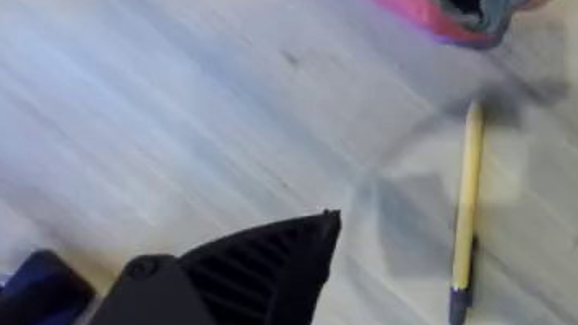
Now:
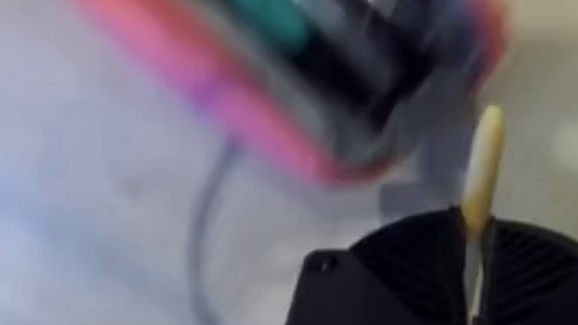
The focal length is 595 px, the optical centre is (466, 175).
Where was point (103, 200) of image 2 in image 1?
[281, 73]
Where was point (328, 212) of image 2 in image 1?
[433, 93]
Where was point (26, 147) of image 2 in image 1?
[237, 32]
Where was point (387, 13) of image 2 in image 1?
out of view
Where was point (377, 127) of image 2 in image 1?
[473, 9]
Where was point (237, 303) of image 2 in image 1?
[363, 157]
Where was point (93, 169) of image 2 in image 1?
[277, 50]
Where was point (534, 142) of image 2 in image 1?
out of view
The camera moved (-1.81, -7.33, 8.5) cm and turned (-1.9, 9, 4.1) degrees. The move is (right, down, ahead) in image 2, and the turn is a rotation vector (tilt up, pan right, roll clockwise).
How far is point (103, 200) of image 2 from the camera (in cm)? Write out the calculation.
In image 1: (281, 73)
Lens distortion: small
Without the rotation = (281, 73) rotated by (1.9, -9, -4.1) degrees = (163, 63)
Disparity in y = 63 - 200 = -137 px
Pixels from centre = 63 - 175 = -112 px
Depth = (focal length · move down - pixels from centre · move ahead) / disparity = (595 · (-7.33) - (-112) · 8.5) / (-137) = (-4361.35 - (-952)) / (-137) = -3409.35 / (-137) = 24.9 cm
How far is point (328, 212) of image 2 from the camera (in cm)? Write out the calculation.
In image 1: (433, 93)
Lens distortion: small
Without the rotation = (433, 93) rotated by (1.9, -9, -4.1) degrees = (331, 77)
Disparity in y = 77 - 212 = -135 px
Pixels from centre = 77 - 175 = -98 px
Depth = (focal length · move down - pixels from centre · move ahead) / disparity = (595 · (-7.33) - (-98) · 8.5) / (-135) = (-4361.35 - (-833)) / (-135) = -3528.35 / (-135) = 26.1 cm
